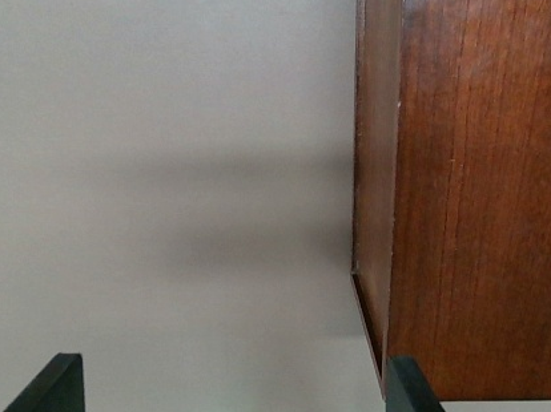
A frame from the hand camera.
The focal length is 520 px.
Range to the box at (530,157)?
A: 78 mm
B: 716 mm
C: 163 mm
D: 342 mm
D
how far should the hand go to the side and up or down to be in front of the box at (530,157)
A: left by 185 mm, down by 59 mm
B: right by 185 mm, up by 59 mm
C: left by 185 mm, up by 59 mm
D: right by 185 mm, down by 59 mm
B
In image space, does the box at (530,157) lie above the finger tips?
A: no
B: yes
B
